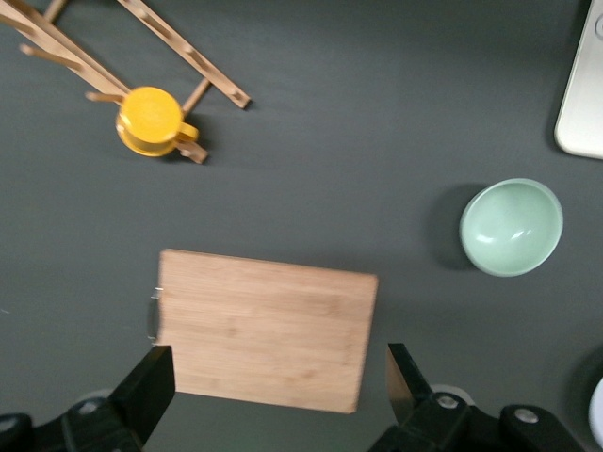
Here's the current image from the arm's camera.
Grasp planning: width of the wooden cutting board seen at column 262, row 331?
approximately 33.2 cm

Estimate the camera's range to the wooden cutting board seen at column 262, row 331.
approximately 57.7 cm

